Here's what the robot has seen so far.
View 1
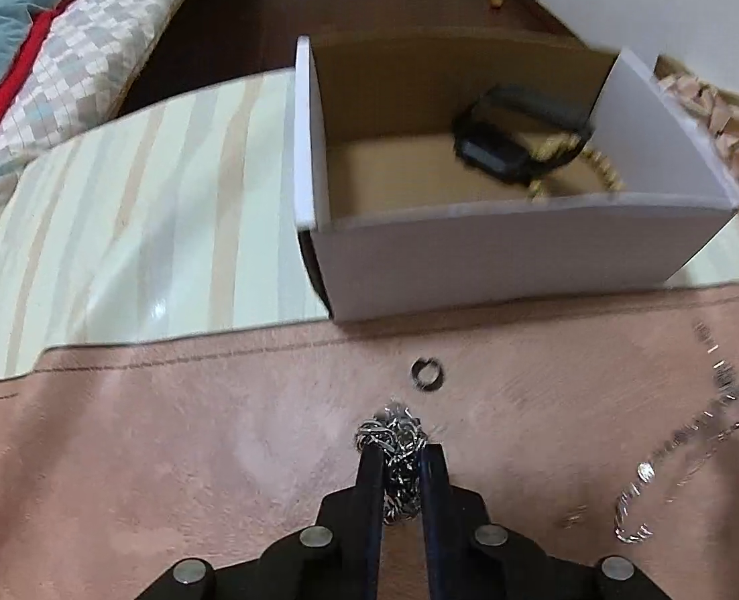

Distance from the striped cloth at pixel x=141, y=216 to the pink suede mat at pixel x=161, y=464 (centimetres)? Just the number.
13.6
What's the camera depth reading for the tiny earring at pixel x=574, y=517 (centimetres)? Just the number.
13.6
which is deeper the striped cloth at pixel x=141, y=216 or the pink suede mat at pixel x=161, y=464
striped cloth
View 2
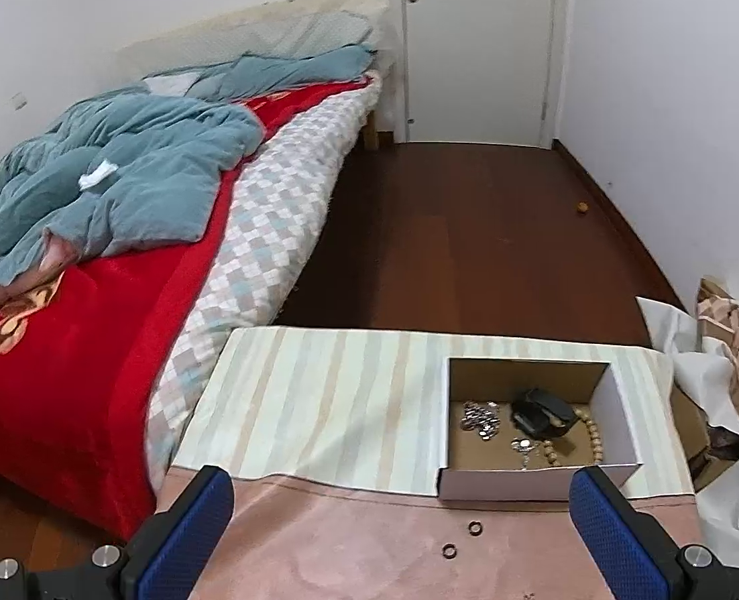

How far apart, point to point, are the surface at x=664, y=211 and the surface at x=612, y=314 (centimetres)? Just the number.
43.8
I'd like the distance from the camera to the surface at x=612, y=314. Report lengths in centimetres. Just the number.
113.4
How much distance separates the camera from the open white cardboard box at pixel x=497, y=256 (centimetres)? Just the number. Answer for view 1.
14.3
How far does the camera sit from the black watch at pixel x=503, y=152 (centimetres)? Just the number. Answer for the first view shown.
21.0
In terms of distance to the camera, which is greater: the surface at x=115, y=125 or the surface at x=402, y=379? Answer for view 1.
surface at x=115, y=125
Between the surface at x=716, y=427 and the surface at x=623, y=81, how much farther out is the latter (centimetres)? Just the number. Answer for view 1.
3.2
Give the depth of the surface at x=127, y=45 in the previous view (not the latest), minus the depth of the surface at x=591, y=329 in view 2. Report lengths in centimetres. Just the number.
-69.9
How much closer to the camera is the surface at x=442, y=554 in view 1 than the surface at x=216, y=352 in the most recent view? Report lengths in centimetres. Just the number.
43.4
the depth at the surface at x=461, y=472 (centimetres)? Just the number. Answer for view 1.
14.8
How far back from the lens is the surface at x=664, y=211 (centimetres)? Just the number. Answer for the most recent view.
112.7
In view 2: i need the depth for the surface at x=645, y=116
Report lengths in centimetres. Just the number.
116.5
